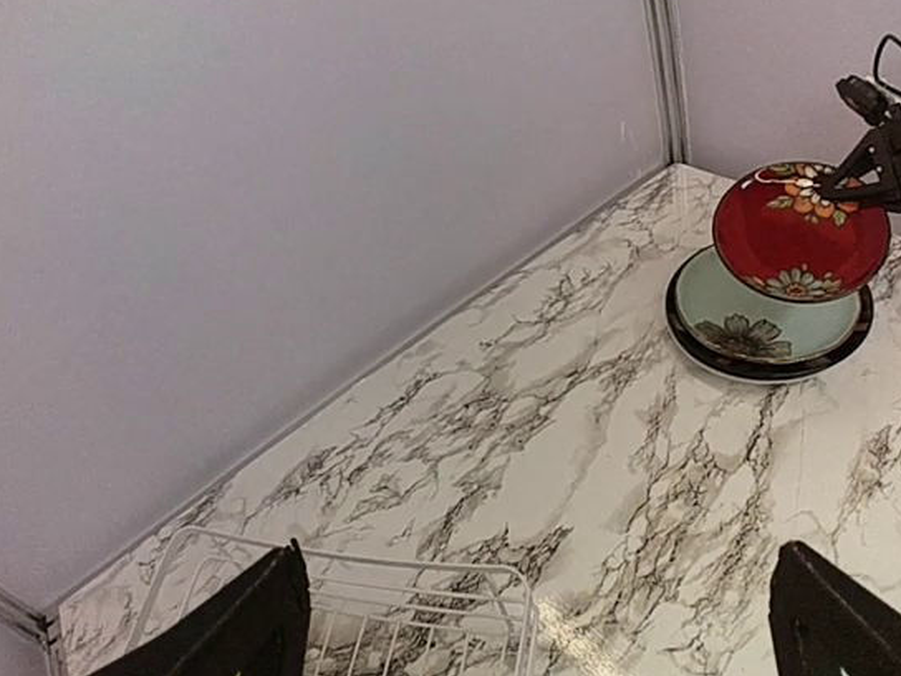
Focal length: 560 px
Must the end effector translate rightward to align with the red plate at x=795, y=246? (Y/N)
Y
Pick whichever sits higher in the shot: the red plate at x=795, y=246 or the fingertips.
the red plate at x=795, y=246
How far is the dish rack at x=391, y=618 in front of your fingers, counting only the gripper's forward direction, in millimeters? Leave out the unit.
192
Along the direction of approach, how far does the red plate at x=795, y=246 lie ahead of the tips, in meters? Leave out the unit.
0.37
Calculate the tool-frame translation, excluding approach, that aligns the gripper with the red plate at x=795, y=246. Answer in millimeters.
229 right, then 63 down
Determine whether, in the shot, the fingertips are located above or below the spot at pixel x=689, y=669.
above
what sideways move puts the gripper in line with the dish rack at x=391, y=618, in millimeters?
120 left
